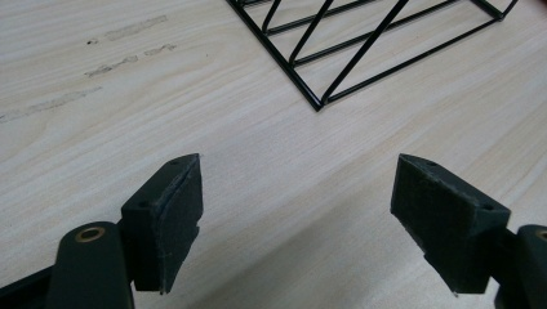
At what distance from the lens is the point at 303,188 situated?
141 millimetres

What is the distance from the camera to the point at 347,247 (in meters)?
0.13

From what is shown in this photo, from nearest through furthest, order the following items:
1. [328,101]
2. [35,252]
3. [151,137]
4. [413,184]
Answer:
[413,184], [35,252], [151,137], [328,101]

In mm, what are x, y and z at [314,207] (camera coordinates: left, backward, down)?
(-20, -137, 26)

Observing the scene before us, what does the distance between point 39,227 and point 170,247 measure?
0.09 m

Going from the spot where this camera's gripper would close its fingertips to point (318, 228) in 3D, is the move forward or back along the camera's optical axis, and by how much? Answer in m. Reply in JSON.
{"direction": "forward", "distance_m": 0.019}

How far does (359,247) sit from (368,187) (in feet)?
0.10

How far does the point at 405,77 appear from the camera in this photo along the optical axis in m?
0.18

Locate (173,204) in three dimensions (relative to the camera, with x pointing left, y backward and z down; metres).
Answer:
(0.026, -0.072, 0.013)

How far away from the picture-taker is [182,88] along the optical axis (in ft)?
0.52

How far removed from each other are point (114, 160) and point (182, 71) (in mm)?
64

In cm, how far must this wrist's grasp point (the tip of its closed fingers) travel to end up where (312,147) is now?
4.2

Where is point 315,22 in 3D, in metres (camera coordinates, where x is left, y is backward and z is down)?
(-0.026, -0.176, -0.084)

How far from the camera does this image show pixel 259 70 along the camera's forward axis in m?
0.17

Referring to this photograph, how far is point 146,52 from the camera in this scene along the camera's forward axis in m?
0.17

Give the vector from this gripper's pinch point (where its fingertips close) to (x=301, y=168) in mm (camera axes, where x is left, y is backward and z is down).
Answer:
(-5, -33, -1)

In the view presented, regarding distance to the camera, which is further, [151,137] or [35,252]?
[151,137]

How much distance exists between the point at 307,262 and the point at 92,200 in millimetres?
102

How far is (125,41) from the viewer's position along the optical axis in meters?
0.17

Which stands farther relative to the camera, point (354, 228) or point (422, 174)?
point (354, 228)

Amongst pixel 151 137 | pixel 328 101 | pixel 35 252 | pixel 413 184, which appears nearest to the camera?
pixel 413 184

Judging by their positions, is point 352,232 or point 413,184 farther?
point 352,232

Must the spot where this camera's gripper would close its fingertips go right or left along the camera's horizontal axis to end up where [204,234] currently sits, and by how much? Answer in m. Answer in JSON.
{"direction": "left", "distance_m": 0.041}

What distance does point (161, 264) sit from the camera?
6.7cm

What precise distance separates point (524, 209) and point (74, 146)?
237 mm

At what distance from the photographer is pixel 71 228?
0.12 m

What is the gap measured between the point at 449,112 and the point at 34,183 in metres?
0.23
